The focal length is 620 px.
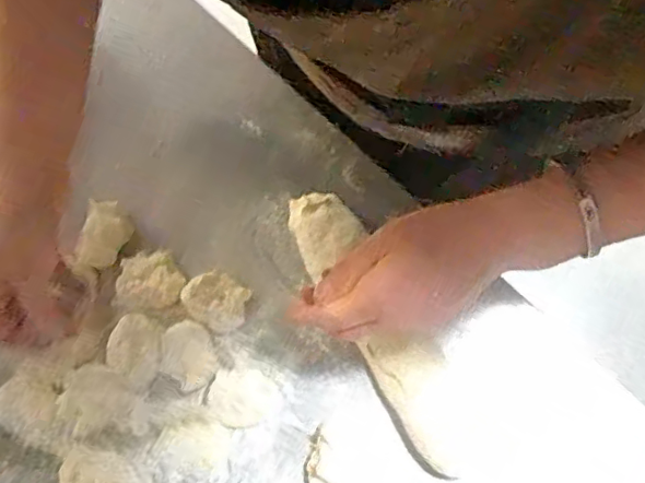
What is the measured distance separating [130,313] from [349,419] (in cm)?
18.1

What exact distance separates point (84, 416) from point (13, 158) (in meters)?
0.20

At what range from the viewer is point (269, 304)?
48.0 centimetres

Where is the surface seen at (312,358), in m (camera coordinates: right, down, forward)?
(-0.008, 0.089, 0.472)

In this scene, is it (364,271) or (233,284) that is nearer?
(364,271)

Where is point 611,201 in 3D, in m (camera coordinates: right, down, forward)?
(0.148, -0.020, 0.319)

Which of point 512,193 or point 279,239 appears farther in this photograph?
point 279,239

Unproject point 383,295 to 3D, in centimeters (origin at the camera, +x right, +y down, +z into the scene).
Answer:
(3.4, 3.1, 35.1)

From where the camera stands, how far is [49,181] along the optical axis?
0.38 m

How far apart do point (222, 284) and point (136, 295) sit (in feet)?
0.21

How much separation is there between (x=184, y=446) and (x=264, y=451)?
0.06 metres

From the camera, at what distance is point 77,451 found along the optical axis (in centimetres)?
44.6

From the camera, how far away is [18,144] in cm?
36.4

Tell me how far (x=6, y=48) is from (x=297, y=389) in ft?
0.96

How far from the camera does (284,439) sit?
454 mm

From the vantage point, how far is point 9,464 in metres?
0.46

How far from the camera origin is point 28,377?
0.46 meters

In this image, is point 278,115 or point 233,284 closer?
point 233,284

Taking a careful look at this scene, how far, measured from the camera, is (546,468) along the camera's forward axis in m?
0.45

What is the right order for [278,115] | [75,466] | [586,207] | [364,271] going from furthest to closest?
1. [278,115]
2. [75,466]
3. [364,271]
4. [586,207]

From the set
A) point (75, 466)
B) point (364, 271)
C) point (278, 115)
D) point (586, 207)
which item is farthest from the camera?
point (278, 115)

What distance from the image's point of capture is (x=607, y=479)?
0.45 meters

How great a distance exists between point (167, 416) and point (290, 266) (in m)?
0.14
